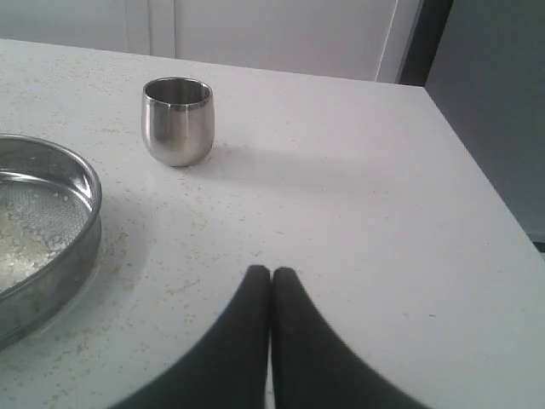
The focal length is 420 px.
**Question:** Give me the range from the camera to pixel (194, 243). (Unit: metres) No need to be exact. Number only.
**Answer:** 0.36

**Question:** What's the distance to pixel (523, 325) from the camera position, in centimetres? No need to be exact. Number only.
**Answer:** 32

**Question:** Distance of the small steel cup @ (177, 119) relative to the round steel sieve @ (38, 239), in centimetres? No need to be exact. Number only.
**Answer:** 16

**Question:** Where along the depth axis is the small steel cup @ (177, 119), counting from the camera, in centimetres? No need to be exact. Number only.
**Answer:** 41

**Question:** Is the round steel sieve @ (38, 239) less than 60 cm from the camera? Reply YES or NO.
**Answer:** YES.

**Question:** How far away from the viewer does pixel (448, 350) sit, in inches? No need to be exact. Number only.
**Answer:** 12

